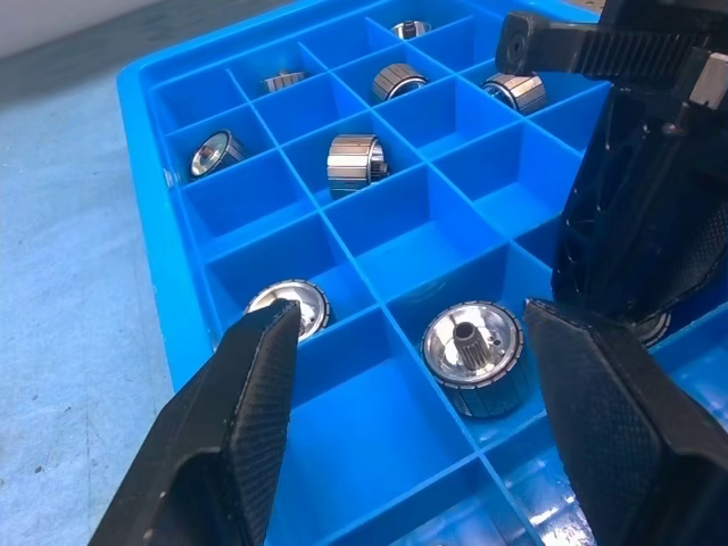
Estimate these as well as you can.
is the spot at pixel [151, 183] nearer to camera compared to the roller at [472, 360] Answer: no
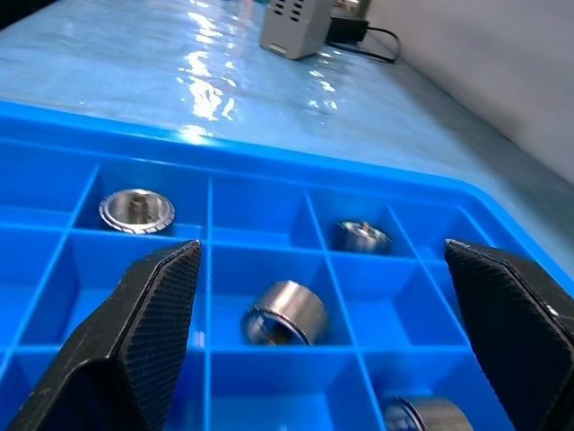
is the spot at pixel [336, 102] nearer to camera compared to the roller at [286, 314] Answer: no
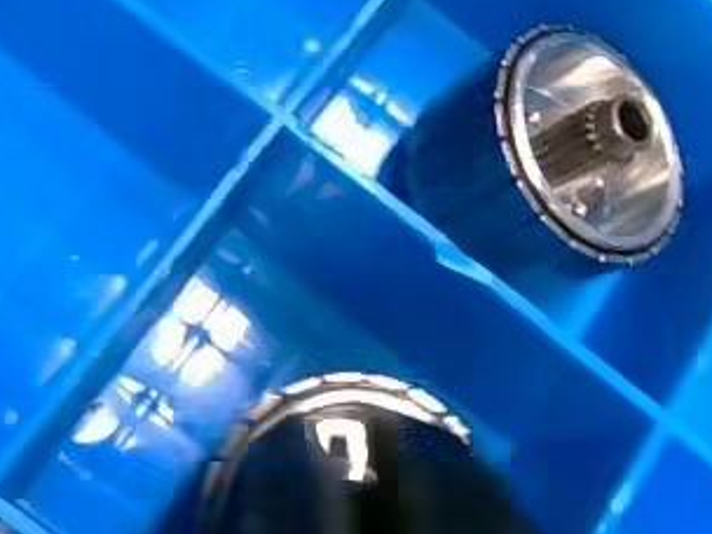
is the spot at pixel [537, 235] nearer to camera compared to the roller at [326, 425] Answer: no
